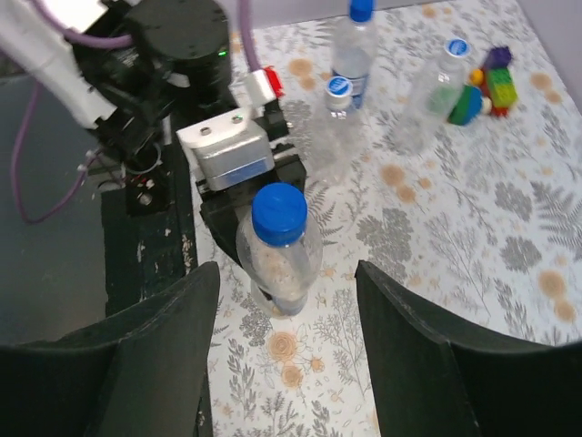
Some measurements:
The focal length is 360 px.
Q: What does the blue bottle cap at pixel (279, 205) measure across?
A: 2.9 cm
